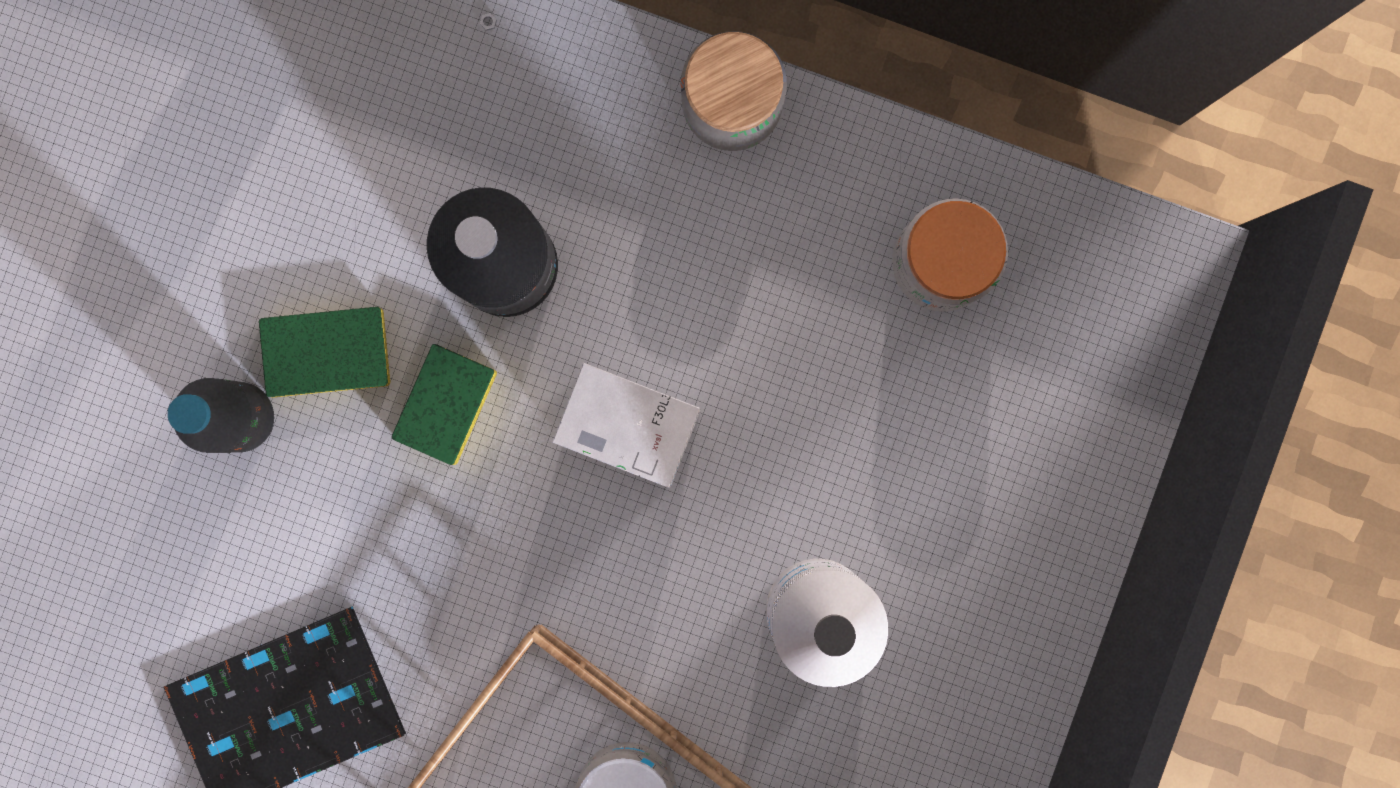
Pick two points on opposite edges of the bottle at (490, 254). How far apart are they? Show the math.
Physical span ≈ 8.5 cm
Endpoints: (453, 292), (532, 213)
Span in the image = √((532 - 453)² + (292 - 213)²) = 112 px
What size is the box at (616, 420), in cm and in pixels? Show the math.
Physical span ≈ 9.8 cm
Endpoints: (568, 402), (685, 448)
Span in the image = √((685 - 568)² + (448 - 402)²) = 126 px
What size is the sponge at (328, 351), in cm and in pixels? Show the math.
Physical span ≈ 10.5 cm
Endpoints: (262, 358), (386, 346)
Span in the image = √((386 - 262)² + (358 - 346)²) = 125 px
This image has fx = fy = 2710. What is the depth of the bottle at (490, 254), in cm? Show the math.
Depth = focal length · physical span / span in the image = 2710 · 8.5 / 112 = 205.7 cm
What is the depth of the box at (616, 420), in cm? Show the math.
Depth = focal length · physical span / span in the image = 2710 · 9.8 / 126 = 210.8 cm
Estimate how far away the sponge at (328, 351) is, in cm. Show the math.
Depth = focal length · physical span / span in the image = 2710 · 10.5 / 125 = 227.6 cm
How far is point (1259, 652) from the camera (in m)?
3.137
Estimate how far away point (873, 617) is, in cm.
203.9
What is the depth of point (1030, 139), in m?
3.149
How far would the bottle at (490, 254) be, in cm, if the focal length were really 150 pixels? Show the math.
Depth = focal length · physical span / span in the image = 150 · 8.5 / 112 = 11.4 cm
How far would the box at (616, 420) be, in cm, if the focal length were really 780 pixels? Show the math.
Depth = focal length · physical span / span in the image = 780 · 9.8 / 126 = 60.7 cm
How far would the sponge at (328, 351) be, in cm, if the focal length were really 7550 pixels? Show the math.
Depth = focal length · physical span / span in the image = 7550 · 10.5 / 125 = 634.2 cm
